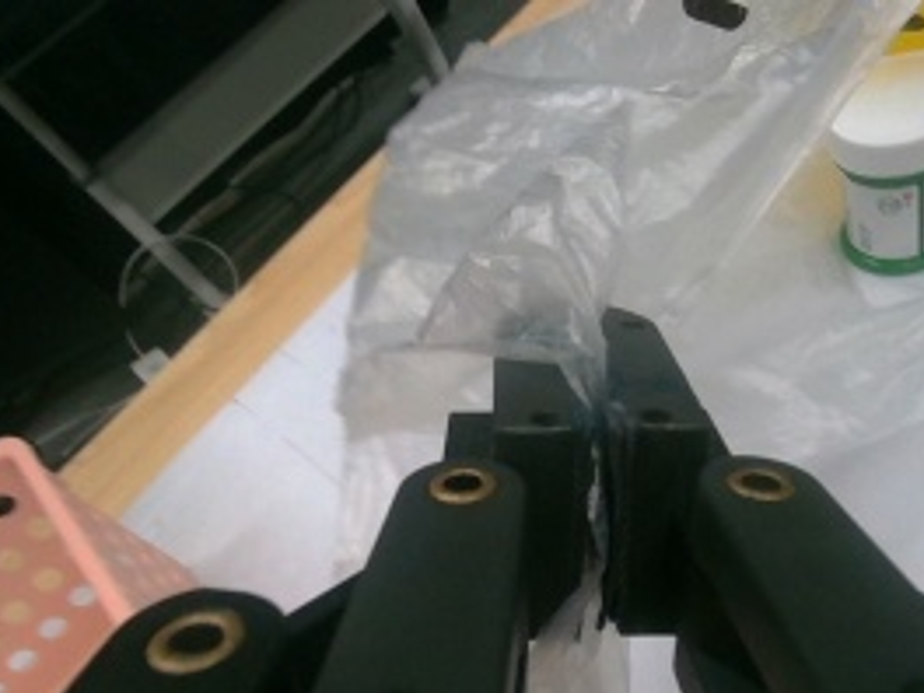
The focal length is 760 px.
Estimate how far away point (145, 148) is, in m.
1.455
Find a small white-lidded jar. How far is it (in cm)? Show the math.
Location: (908, 117)
Edges: (903, 57), (903, 271)
Apparent size = 271 - 57 = 214 px
Physical size: about 6.4 cm
Distance from the camera = focal length * physical size / apparent size = 760 * 6.4 / 214 = 22.7 cm
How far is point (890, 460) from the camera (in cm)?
21.8
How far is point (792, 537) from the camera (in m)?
0.070
